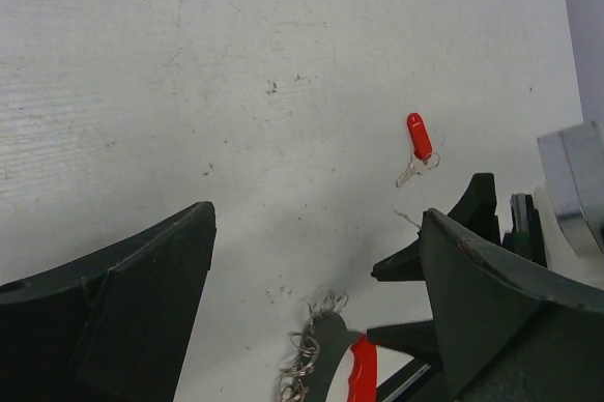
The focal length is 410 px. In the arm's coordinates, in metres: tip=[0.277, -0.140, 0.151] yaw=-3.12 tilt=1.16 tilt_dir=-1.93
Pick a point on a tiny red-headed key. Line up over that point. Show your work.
Tiny red-headed key: pixel (420, 137)
Spot straight below the gripper: (182, 215)
Gap right in the picture ≈ 0.229 m
Gap up in the picture ≈ 0.081 m
Picture right, in the arm's axes = (cos(yaw), sin(yaw)) = (cos(-3.12), sin(-3.12)) = (-1.000, -0.022)
Picture up, in the arm's axes = (-sin(yaw), cos(yaw)) = (0.022, -1.000)
Move = gap right × picture right + gap up × picture up = 0.229 × (-1.000, -0.022) + 0.081 × (0.022, -1.000) = (-0.227, -0.086) m
Goal = tip + move = (0.277, -0.140) + (-0.227, -0.086) = (0.050, -0.226) m
Length of the move = √((-0.227)² + (-0.086)²) = 0.243 m
Already lined up (within 0.02 m)? 0.243 ≥ 0.02, so no
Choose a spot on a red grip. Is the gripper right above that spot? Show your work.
Red grip: pixel (363, 396)
Spot straight below the gripper: (182, 215)
Gap right in the picture ≈ 0.157 m
Gap up in the picture ≈ -0.146 m
Picture right, in the arm's axes = (cos(yaw), sin(yaw)) = (cos(-3.12), sin(-3.12)) = (-1.000, -0.022)
Picture up, in the arm's axes = (-sin(yaw), cos(yaw)) = (0.022, -1.000)
Move = gap right × picture right + gap up × picture up = 0.157 × (-1.000, -0.022) + (-0.146) × (0.022, -1.000) = (-0.160, 0.143) m
Goal = tip + move = (0.277, -0.140) + (-0.160, 0.143) = (0.117, 0.003) m
Length of the move = √((-0.160)² + 0.143²) = 0.215 m
Lined up (within 0.02 m)? 0.215 ≥ 0.02, so no
